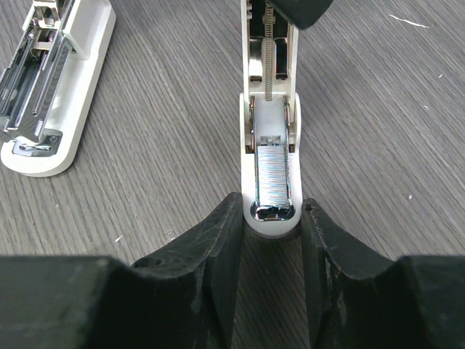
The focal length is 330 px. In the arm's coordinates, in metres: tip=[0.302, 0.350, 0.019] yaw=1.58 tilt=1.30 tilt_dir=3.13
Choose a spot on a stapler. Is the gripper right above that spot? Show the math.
Stapler: at (35, 114)
Spot straight below the gripper: (271, 204)
Error right in the image ≈ -0.101 m
Error up in the image ≈ 0.029 m
Image right, in the arm's axes = (cos(yaw), sin(yaw)) = (cos(1.58), sin(1.58)) = (-0.009, 1.000)
Image up, in the arm's axes = (-sin(yaw), cos(yaw)) = (-1.000, -0.009)
Move = error right * image right + error up * image up = -0.101 * (-0.009, 1.000) + 0.029 * (-1.000, -0.009) = (-0.028, -0.101) m
New position = tip + move = (0.302, 0.350) + (-0.028, -0.101) = (0.274, 0.249) m
Distance to move = sqrt((-0.028)^2 + (-0.101)^2) = 0.105 m
Lined up (within 0.02 m)? 0.105 >= 0.02, so no
